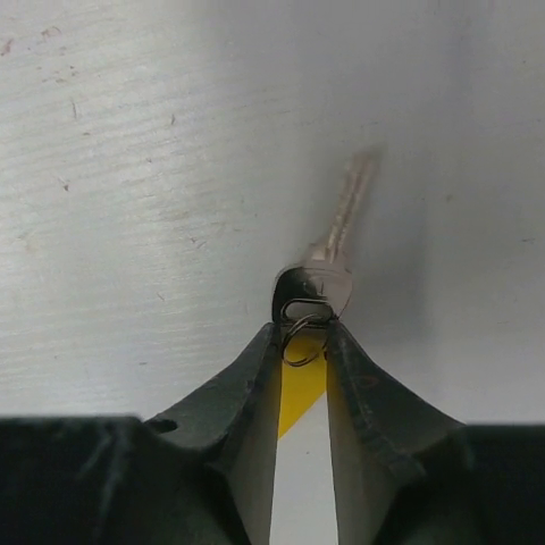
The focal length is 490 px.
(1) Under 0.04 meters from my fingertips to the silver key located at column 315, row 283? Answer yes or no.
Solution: Yes
